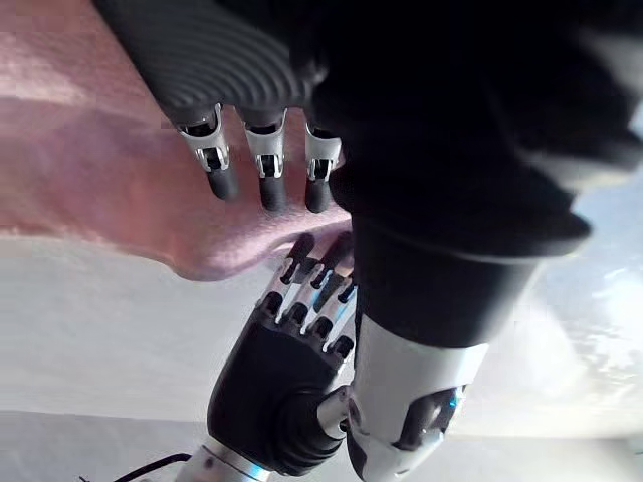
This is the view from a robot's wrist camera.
> What's the range from the camera to point <453, 370>? (Unit: cm)
9.2
> How far is point <22, 105> from me, looking through this camera? (Unit: cm)
14.1
> Between point <400, 447> and point <404, 290>, which is further from where the shot was taken?
point <400, 447>
> Hey, which is nearer the camera, point <272, 161> or point <411, 342>?
point <411, 342>
> please estimate depth for point <78, 55>
(Unit: cm)
12.6
